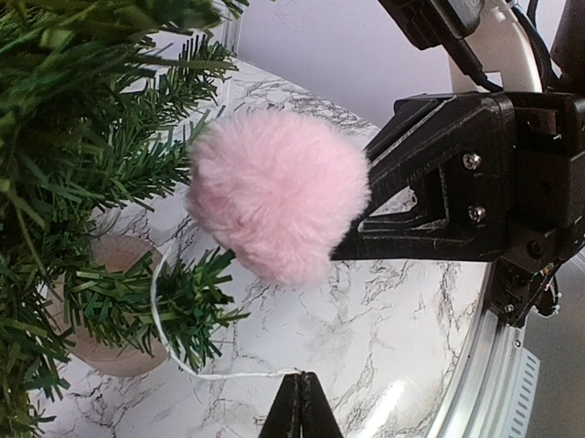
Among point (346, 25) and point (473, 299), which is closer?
point (473, 299)

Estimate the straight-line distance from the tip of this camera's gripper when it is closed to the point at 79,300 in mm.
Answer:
88

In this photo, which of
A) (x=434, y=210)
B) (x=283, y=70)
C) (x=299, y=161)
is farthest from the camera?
(x=283, y=70)

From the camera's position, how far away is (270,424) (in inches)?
2.48

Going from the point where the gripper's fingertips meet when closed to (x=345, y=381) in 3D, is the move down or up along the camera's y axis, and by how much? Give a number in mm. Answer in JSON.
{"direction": "down", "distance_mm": 81}

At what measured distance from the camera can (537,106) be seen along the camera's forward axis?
0.277 feet

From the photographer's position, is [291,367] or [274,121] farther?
[291,367]

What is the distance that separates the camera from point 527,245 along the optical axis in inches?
3.81

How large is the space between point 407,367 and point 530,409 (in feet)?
0.597

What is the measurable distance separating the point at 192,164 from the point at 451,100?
0.094 m

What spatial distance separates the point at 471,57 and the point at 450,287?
0.955 feet

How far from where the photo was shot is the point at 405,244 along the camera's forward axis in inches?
4.27

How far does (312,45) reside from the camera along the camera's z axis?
1.974ft

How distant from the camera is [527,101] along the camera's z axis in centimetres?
8.9

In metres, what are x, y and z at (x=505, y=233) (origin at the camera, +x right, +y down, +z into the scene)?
(0.083, 0.003, 0.105)

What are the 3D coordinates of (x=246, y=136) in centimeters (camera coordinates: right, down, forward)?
(-1.4, -2.3, 7.8)

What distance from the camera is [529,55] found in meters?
0.085

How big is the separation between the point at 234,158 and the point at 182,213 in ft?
0.872

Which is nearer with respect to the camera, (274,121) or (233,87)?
(274,121)

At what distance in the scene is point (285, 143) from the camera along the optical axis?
0.079m

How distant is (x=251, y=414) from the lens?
8.15 inches

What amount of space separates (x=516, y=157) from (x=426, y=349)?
0.236 m

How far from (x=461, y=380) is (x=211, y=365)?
0.789 feet

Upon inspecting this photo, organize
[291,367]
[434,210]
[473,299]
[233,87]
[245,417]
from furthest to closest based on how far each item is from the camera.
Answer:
[233,87] > [473,299] > [291,367] > [245,417] > [434,210]

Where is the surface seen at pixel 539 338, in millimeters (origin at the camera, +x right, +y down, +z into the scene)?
(322, 152, 305)

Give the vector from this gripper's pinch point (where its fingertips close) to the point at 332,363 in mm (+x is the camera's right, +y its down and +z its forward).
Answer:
(28, 67, 155)

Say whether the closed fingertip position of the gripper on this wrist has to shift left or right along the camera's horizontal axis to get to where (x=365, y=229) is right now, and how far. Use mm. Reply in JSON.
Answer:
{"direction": "right", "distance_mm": 24}
